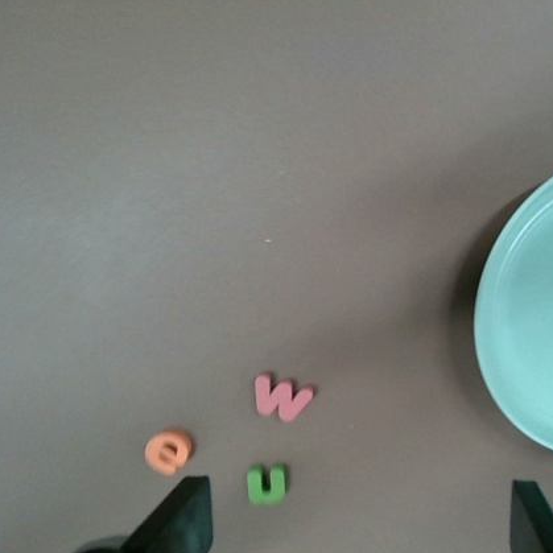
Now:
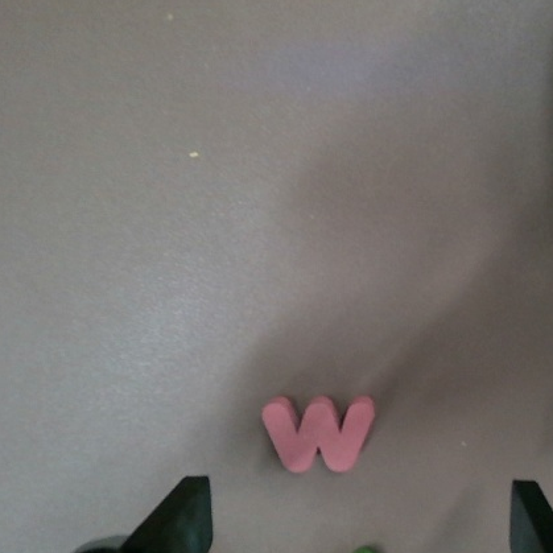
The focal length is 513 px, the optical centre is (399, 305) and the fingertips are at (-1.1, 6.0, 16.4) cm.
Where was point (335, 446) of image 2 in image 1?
[287, 407]
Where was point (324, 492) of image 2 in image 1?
[271, 428]
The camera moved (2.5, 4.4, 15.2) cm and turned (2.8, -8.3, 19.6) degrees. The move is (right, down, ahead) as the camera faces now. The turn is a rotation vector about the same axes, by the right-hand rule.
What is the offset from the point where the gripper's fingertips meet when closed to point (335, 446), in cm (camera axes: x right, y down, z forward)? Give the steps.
Match in image 1: (287, 407)
Lens distortion: small
Corrected for the turn = (287, 407) rotated by (-2.8, 8.3, -19.6) degrees = (405, 450)
Parallax in x = 405 - 335 = 70 px
Pixels from centre = 405 - 399 = 6 px
Depth = (focal length × move right - pixels from centre × move ahead) / parallax = (513 × 2.5 - 6 × 15.2) / 70 = (1282.5 - 91.2) / 70 = 1191.3 / 70 = 17.0 cm
Right of the camera = (x - centre x) × depth / focal length = (335 - 399) × 17.0 / 513 = -2.1 cm
Down from the camera = (y - centre y) × depth / focal length = (446 - 305) × 17.0 / 513 = 4.7 cm
From the fingertips = (right, down, depth) - fingertips = (-2.1, 4.7, 17.0) - (-1.1, 6.0, 16.4) = (-1.0, -1.3, 0.6) cm
Between the fingers? maybe
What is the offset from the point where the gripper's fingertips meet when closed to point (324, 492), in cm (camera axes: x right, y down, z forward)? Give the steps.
Match in image 1: (271, 428)
Lens distortion: small
Corrected for the turn = (271, 428) rotated by (-2.8, 8.3, -19.6) degrees = (397, 475)
Parallax in x = 397 - 324 = 73 px
Pixels from centre = 397 - 399 = -2 px
Depth = (focal length × move right - pixels from centre × move ahead) / parallax = (513 × 2.5 - (-2) × 15.2) / 73 = (1282.5 - (-30.4)) / 73 = 1312.9 / 73 = 18.0 cm
Right of the camera = (x - centre x) × depth / focal length = (324 - 399) × 18.0 / 513 = -2.6 cm
Down from the camera = (y - centre y) × depth / focal length = (492 - 305) × 18.0 / 513 = 6.6 cm
From the fingertips = (right, down, depth) - fingertips = (-2.6, 6.6, 18.0) - (-1.1, 6.0, 16.4) = (-1.5, 0.6, 1.6) cm
Between the fingers? maybe
